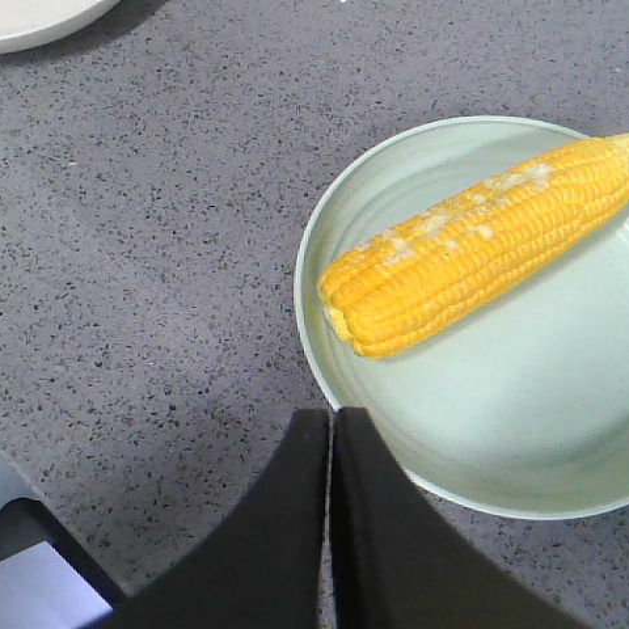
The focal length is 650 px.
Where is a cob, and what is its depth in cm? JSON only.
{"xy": [490, 236], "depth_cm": 27.1}
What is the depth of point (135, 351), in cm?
29.1
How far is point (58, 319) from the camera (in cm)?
29.7
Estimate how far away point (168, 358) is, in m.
0.290
